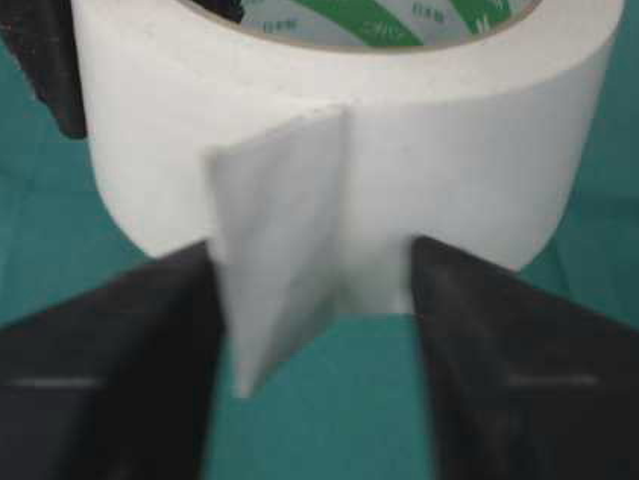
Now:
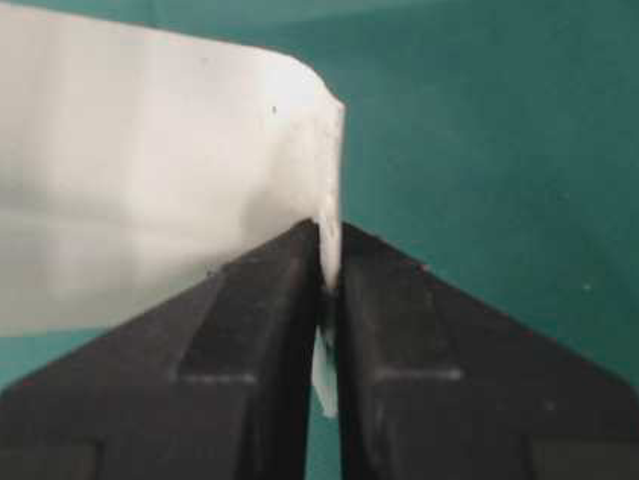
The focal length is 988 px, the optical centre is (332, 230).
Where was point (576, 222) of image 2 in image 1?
out of view
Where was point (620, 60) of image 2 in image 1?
out of view
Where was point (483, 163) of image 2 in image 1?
out of view
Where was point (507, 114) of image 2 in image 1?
out of view
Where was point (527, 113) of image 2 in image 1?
out of view
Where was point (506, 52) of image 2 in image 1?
out of view
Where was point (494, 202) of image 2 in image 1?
out of view
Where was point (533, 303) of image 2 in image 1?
out of view
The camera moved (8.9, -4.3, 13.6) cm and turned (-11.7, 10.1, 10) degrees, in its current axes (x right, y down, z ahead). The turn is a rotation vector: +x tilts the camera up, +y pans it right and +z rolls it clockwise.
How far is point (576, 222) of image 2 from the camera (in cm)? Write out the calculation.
In image 1: out of view, so can't triangulate
Estimated depth ≈ 21.6 cm
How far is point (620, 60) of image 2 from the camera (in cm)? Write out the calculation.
In image 1: out of view, so can't triangulate
Estimated depth ≈ 24.2 cm
